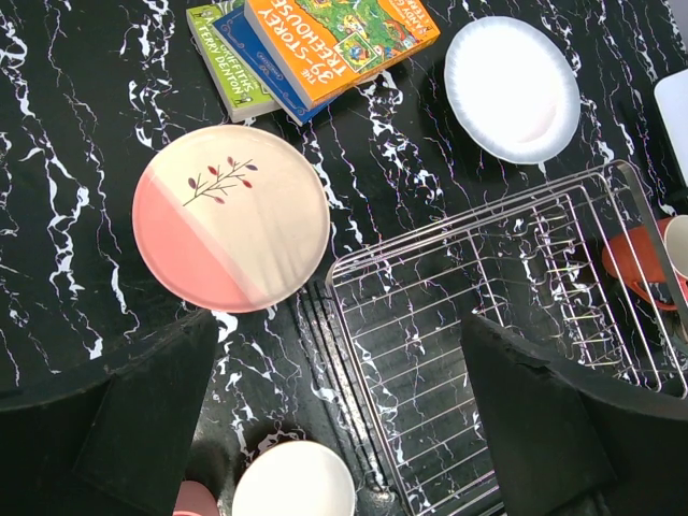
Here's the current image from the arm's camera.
[request] Would the pink-and-cream plate at (232, 214) appear on the left or right if this photo were shown unmirrored?
[reply] left
[request] Suppose the pink-and-cream plate at (232, 214) gets flicked horizontally so it leaves the picture as soon as possible. Does it go left or right?
[reply] left
